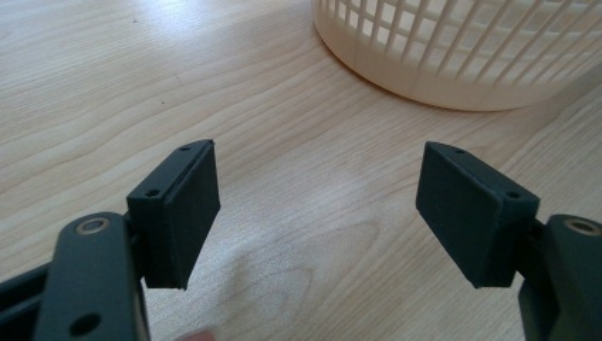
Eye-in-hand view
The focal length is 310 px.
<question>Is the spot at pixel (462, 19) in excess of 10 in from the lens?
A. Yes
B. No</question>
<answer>B</answer>
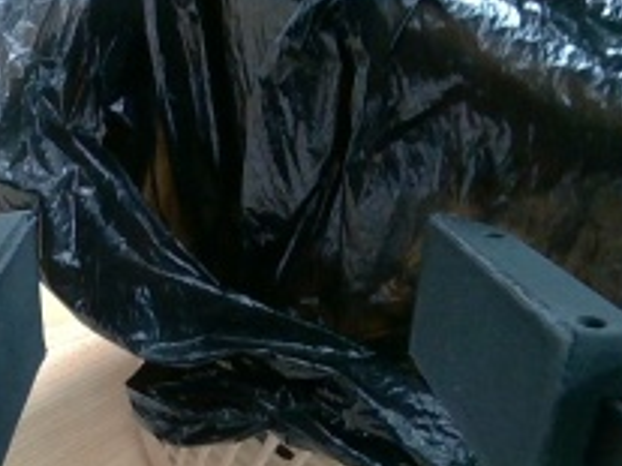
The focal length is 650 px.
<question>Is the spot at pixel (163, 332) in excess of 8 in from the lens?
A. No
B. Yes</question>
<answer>A</answer>
